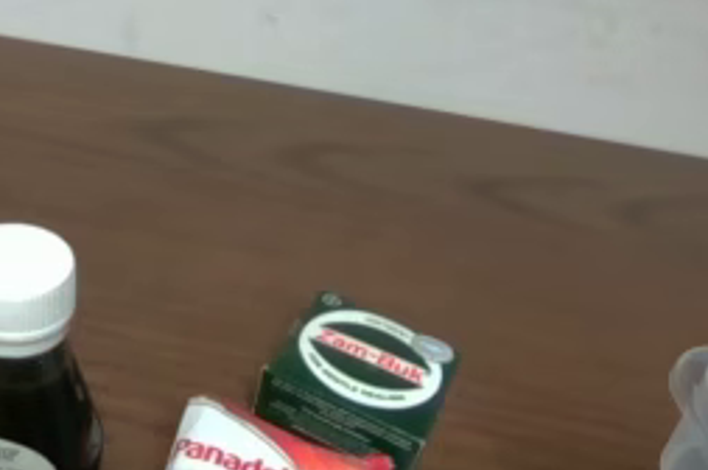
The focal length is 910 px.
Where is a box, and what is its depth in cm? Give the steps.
Pixel: (354, 381)
Edges: (282, 347), (434, 419)
Apparent span = √((434 - 282)² + (419 - 347)²) = 168 px
True span ≈ 6.0 cm
Distance from the camera = focal length × true span / apparent span = 910 × 6.0 / 168 = 32.5 cm
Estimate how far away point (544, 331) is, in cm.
42.8
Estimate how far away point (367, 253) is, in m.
0.459
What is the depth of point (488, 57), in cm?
59.7
